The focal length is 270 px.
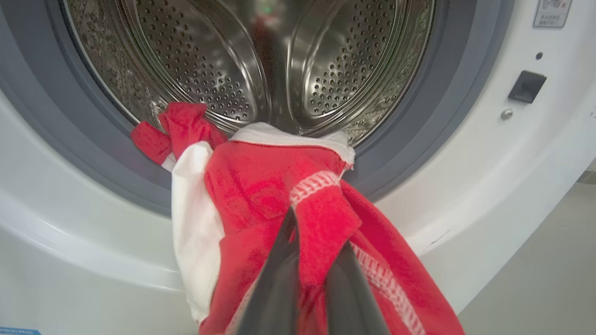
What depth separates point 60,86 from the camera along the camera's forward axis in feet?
0.633

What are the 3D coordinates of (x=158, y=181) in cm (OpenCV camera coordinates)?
(-11.6, 1.2, 23.0)

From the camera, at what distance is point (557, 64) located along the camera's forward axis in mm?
171

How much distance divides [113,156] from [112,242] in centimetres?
9.0

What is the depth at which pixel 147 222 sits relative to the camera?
0.233 meters

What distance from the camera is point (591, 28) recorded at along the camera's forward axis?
0.509 ft

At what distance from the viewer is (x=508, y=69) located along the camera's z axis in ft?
0.587

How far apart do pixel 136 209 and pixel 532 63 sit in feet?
1.043

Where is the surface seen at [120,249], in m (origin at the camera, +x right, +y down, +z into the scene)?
(-0.165, 0.076, 0.249)

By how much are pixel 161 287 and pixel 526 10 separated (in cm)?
38.2

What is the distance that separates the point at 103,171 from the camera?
0.685 feet

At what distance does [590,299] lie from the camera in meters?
0.646

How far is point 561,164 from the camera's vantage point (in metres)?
0.205

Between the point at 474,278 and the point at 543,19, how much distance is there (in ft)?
0.826

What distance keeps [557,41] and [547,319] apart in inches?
28.92

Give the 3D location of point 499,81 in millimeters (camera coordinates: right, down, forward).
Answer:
(143, -62, 183)

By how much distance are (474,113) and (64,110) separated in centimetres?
29.3

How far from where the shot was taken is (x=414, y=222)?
24.9cm
